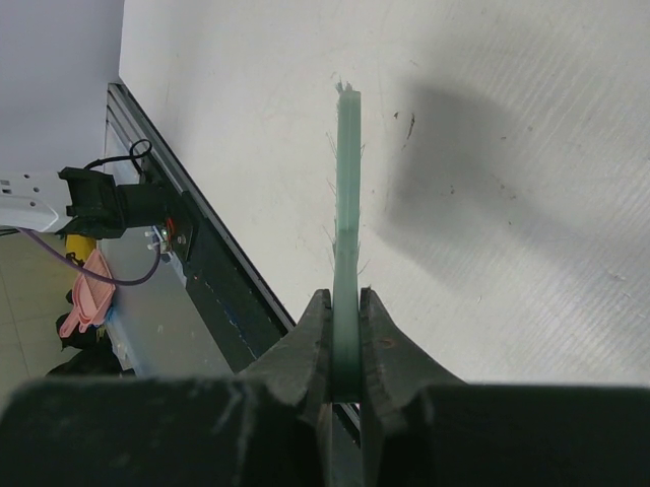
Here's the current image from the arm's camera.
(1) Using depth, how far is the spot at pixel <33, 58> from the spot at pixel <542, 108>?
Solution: 0.785 meters
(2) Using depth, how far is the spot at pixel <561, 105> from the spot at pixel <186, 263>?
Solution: 0.534 meters
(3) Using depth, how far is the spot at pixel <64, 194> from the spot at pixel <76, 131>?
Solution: 0.351 meters
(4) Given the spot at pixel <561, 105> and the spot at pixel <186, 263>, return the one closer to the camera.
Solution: The spot at pixel <561, 105>
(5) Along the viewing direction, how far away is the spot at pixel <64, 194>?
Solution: 0.557 meters
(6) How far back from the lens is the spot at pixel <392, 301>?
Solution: 0.339 meters
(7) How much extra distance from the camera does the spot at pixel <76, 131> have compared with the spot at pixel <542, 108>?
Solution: 0.609 meters
